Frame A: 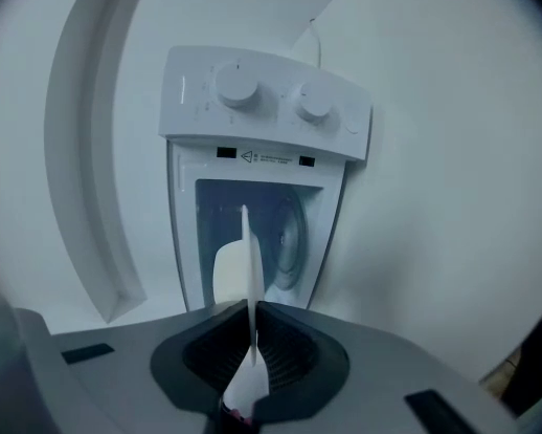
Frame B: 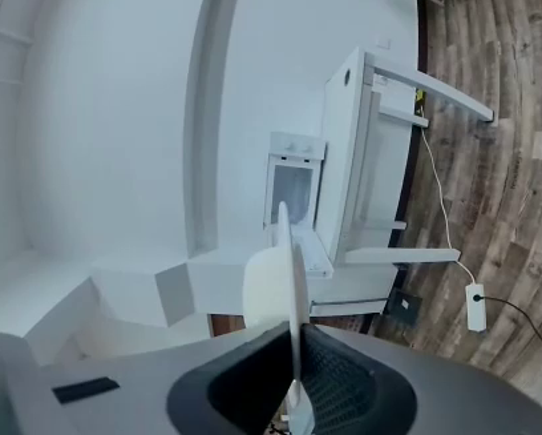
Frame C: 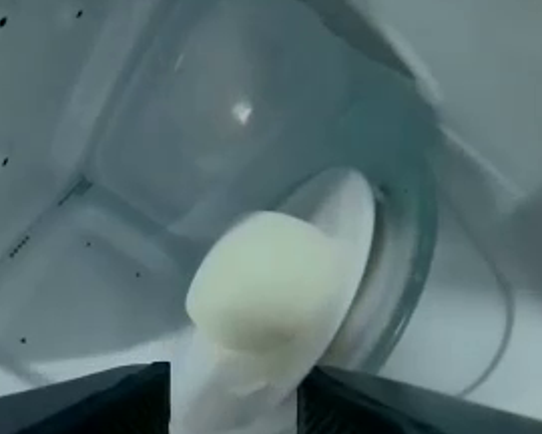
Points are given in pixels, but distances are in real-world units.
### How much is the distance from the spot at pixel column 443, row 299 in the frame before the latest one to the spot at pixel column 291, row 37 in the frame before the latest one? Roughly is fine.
about 182 cm

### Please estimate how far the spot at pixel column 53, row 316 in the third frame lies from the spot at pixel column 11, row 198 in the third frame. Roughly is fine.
about 10 cm

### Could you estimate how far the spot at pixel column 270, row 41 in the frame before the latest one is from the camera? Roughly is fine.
about 99 cm

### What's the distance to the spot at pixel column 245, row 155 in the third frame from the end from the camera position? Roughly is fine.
about 18 cm

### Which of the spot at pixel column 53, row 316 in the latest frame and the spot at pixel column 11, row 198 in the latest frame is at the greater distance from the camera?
the spot at pixel column 53, row 316 in the latest frame

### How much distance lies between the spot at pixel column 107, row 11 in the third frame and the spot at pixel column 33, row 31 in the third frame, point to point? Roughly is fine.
about 6 cm

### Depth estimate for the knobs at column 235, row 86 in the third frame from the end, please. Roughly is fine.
about 12 cm

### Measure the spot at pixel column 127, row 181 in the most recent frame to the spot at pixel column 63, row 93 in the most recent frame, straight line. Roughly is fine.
about 15 cm

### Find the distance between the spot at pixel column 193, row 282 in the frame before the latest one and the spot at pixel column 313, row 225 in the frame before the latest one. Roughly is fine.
about 85 cm

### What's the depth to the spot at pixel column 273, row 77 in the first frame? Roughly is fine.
about 13 cm

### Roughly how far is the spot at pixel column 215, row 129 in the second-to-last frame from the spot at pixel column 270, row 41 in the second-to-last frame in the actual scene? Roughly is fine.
about 62 cm

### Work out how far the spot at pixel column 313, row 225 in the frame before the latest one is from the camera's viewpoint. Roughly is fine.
about 99 cm

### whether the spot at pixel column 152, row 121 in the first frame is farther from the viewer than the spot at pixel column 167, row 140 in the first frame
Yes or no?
yes

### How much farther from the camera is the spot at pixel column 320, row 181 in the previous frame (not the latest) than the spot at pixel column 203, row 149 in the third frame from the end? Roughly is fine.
78 cm

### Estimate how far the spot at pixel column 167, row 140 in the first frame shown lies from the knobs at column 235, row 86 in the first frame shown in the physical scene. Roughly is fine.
about 9 cm

